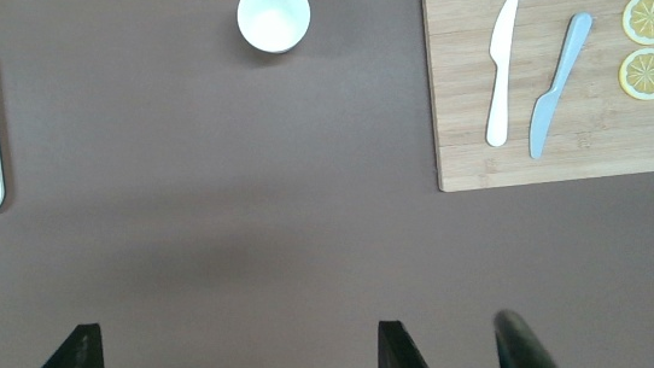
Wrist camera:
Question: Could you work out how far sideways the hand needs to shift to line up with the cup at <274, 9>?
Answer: 1.9 centimeters right

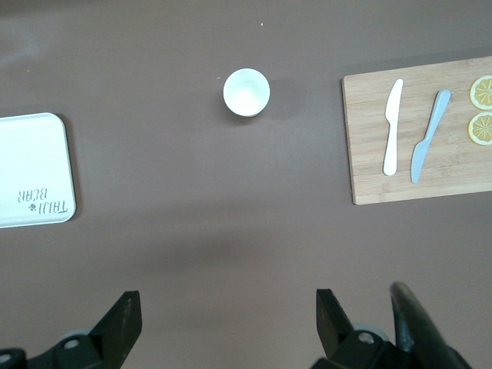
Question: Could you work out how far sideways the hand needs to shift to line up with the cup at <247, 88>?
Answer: 1.3 centimeters right

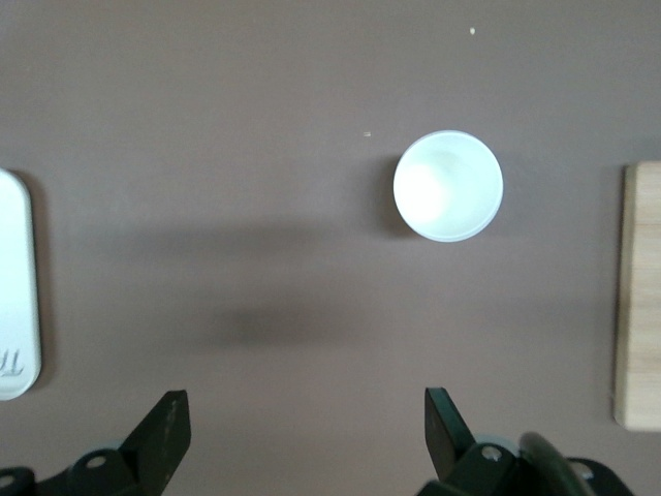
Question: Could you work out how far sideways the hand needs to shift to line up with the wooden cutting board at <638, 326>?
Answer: 28.3 centimeters right

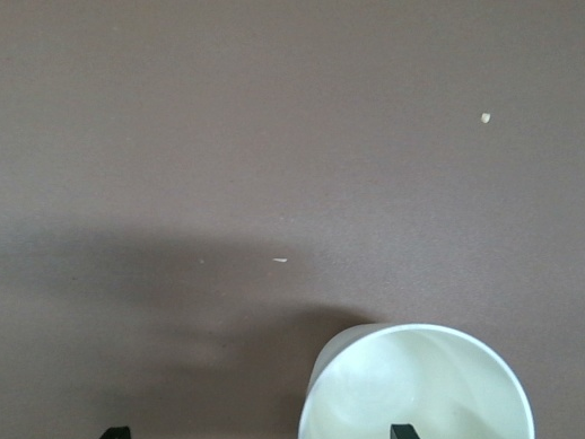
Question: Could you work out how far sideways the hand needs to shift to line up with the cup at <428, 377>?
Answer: 7.4 centimeters right

